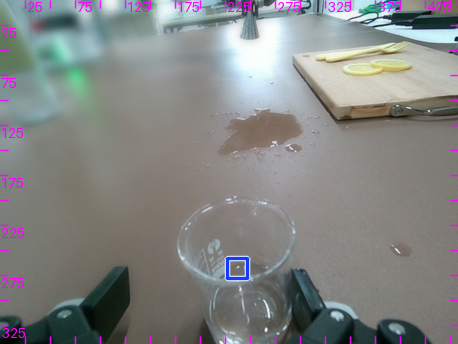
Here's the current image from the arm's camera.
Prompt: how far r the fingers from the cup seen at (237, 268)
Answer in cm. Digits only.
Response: 2.0

